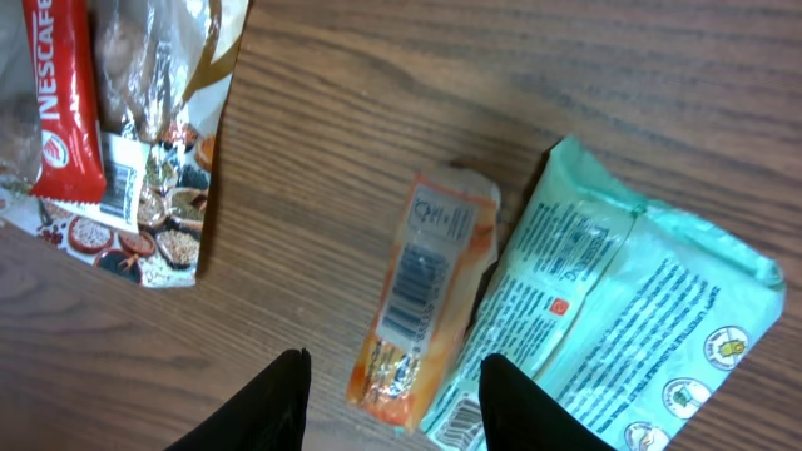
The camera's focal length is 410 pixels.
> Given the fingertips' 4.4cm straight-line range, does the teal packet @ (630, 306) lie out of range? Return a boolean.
True
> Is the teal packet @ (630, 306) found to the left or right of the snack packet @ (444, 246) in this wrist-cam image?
right
